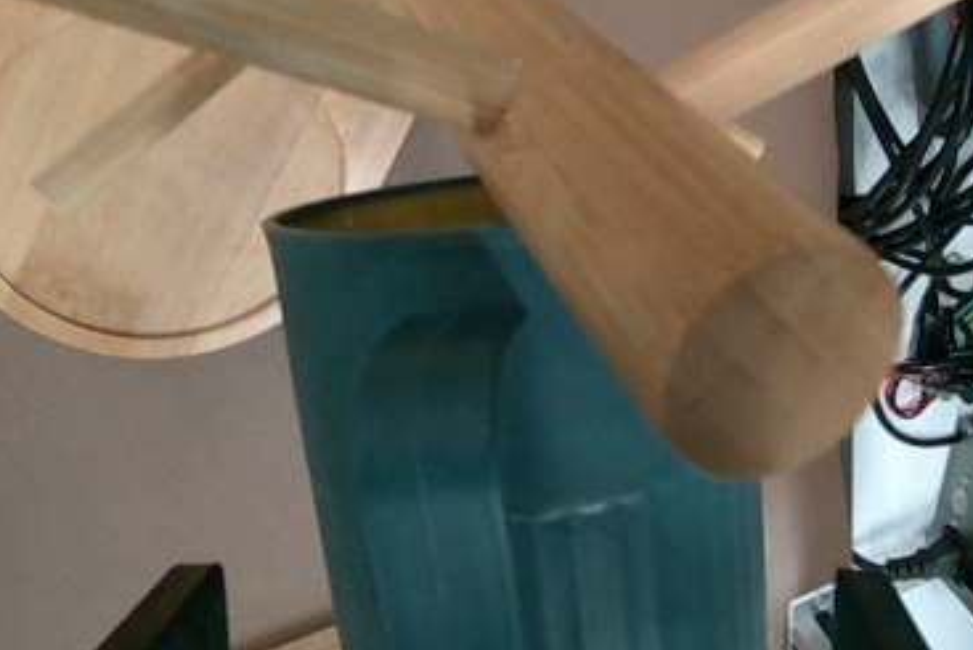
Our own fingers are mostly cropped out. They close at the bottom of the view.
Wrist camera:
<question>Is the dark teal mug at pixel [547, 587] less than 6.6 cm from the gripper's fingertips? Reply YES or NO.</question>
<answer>YES</answer>
